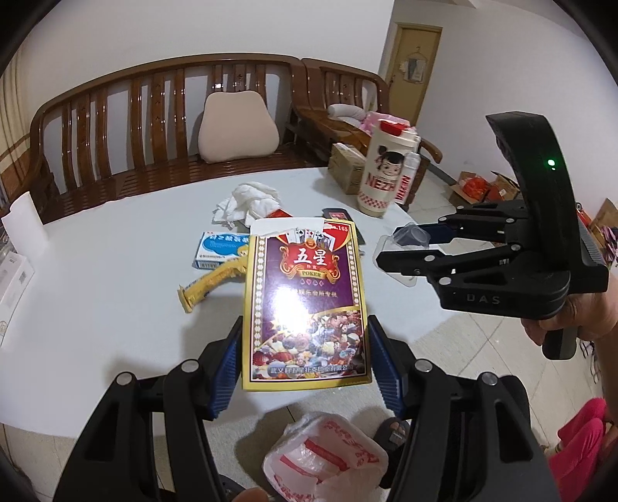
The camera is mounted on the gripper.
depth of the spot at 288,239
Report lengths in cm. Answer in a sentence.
It's about 11.0 centimeters away.

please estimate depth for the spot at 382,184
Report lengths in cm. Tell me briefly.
Roughly 41.1 centimeters from the viewpoint.

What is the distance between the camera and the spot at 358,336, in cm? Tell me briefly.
Roughly 10.3 centimeters from the viewpoint.

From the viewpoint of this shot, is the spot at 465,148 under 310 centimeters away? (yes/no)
yes

